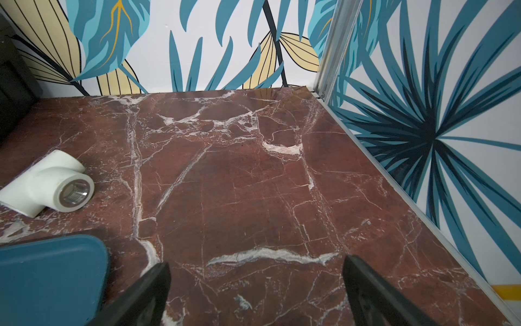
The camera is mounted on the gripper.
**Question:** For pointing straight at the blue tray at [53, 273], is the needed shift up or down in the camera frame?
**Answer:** down

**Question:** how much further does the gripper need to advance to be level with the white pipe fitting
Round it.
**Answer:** 3 inches

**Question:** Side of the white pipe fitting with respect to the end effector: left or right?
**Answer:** left

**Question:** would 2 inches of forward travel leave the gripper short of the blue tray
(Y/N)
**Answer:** N

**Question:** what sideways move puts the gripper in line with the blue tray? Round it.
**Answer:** 7 inches left

